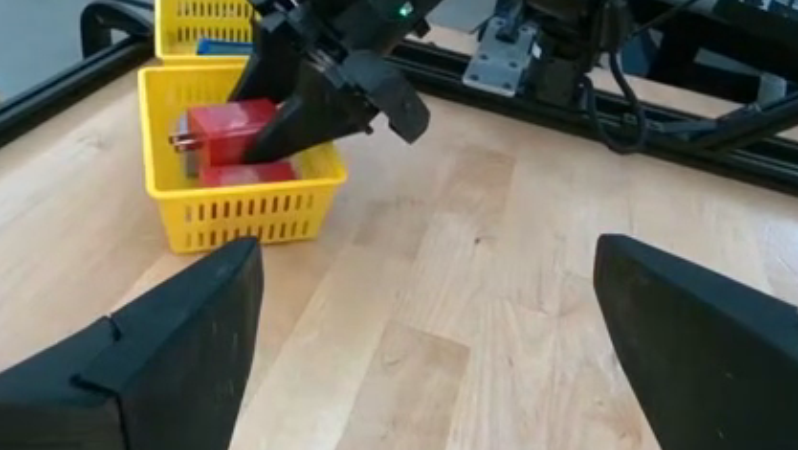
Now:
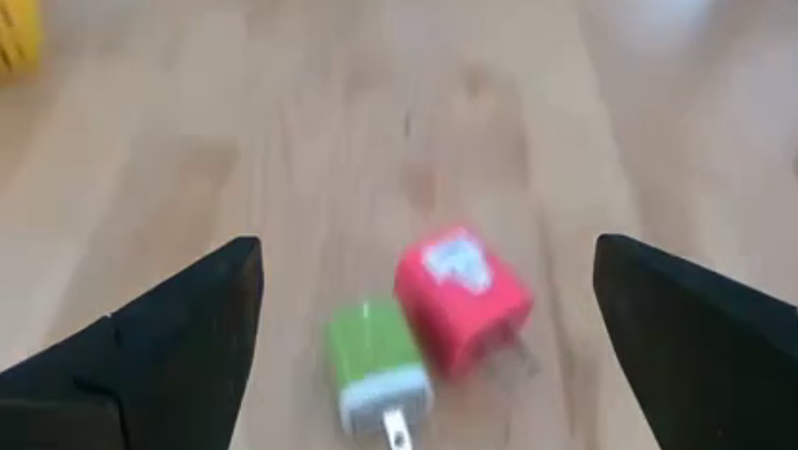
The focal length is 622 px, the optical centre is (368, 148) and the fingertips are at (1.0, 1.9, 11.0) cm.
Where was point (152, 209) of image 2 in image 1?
[401, 389]
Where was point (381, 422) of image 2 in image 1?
out of view
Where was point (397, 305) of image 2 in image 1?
out of view
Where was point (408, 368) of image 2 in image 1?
out of view
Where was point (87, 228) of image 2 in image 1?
[351, 393]
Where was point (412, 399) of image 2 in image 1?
out of view
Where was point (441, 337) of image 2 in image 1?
out of view
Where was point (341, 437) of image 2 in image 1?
out of view
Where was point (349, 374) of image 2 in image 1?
out of view
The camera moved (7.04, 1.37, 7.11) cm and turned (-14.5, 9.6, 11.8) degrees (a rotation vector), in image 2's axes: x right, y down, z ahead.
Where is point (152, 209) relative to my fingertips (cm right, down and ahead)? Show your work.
In image 1: (401, 389)
Lens distortion: small
Without the rotation = (401, 389) rotated by (14.5, -9.6, -11.8) degrees = (328, 221)
Parallax in x = 328 - 152 = 176 px
Pixels from centre = 328 - 368 = -40 px
Depth = (focal length · move right - pixels from centre · move ahead) / parallax = (622 · 7.04 - (-40) · 7.11) / 176 = (4378.88 - (-284.4)) / 176 = 4663.28 / 176 = 26.5 cm
Right of the camera = (x - centre x) · depth / focal length = (152 - 368) · 26.5 / 622 = -9.2 cm
Down from the camera = (y - centre y) · depth / focal length = (209 - 148) · 26.5 / 622 = 2.6 cm
From the fingertips = (right, down, depth) - fingertips = (-9.2, 2.6, 26.5) - (1.0, 1.9, 11.0) = (-10.2, 0.7, 15.5) cm
Would the fingertips close on that exact spot? no
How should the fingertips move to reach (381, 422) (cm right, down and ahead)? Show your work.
In image 1: out of view, so can't triangulate
Depth by eye ≈ 20.4 cm
Right of the camera = (x - centre x) · depth / focal length = (381 - 368) · 20.4 / 622 = 0.4 cm
Down from the camera = (y - centre y) · depth / focal length = (422 - 148) · 20.4 / 622 = 9.0 cm
From the fingertips = (right, down, depth) - fingertips = (0.4, 9.0, 20.4) - (1.0, 1.9, 11.0) = (-0.6, 7.1, 9.4) cm
Would the fingertips close on that exact spot? no
